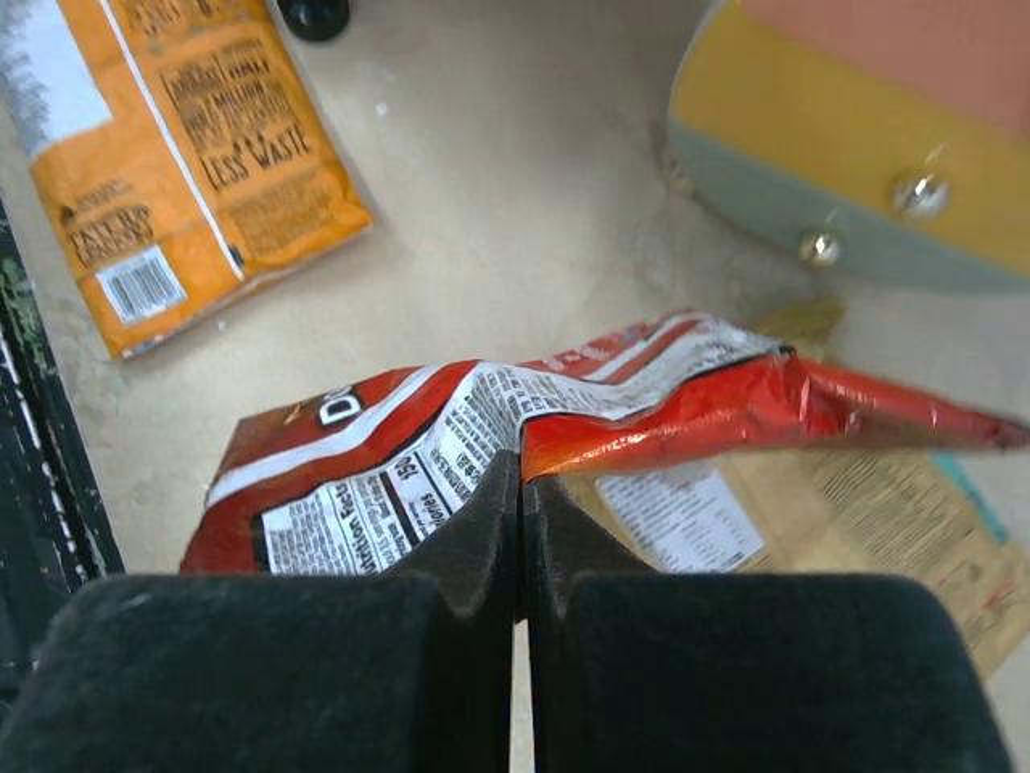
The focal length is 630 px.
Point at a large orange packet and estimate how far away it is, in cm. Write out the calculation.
Position in the image: (190, 177)
Endpoints: (39, 193), (293, 68)
Apparent size = sqrt((293 - 39)^2 + (193 - 68)^2) = 283 px
Physical size ≈ 16.0 cm
Distance = focal length * physical size / apparent size = 630 * 16.0 / 283 = 35.6 cm
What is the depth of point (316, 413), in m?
0.22
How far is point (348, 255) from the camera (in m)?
0.38
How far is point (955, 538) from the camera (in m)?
0.38
